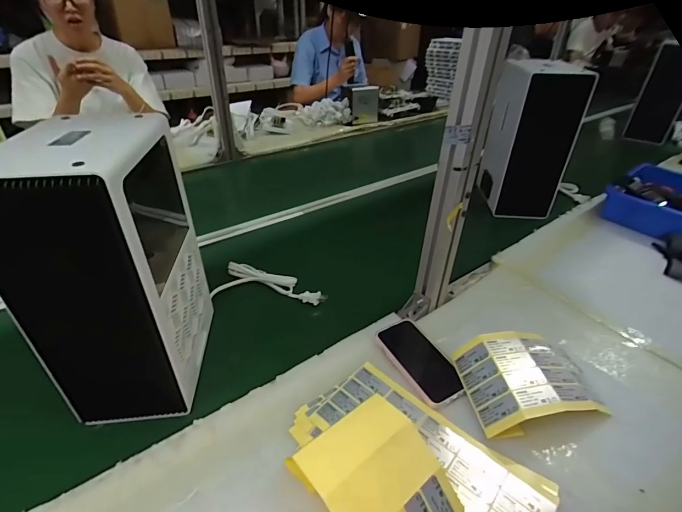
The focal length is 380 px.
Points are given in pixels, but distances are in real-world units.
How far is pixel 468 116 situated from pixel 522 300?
1.279 ft

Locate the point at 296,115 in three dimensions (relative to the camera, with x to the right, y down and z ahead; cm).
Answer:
(-17.8, -56.7, 151.6)

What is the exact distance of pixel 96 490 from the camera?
1.379ft

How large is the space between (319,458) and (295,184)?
1.032 metres

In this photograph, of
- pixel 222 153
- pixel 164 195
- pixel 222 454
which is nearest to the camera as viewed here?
pixel 222 454

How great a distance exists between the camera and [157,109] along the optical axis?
4.678 feet

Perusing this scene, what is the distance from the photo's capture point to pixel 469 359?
54.0 centimetres

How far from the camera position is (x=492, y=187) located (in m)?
1.000

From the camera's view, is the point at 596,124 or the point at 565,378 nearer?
the point at 565,378

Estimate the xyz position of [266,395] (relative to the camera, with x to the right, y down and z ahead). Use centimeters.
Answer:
(-10.3, 19.2, 51.9)

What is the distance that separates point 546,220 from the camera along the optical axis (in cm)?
96.0

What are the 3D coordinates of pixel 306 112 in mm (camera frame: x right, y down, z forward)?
(-148, -610, 1600)

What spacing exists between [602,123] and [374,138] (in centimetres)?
128.9

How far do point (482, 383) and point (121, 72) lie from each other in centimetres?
156.7

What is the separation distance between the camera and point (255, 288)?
72.5cm

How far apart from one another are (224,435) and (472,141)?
0.494 meters

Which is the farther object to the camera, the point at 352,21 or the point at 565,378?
the point at 352,21

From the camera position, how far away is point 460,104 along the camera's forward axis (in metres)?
0.484

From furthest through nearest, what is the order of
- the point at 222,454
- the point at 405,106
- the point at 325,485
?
the point at 405,106, the point at 222,454, the point at 325,485

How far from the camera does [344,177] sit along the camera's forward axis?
1328 mm

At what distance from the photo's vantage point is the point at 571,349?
622 mm

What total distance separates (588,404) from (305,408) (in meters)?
0.367

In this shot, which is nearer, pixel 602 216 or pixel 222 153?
pixel 602 216
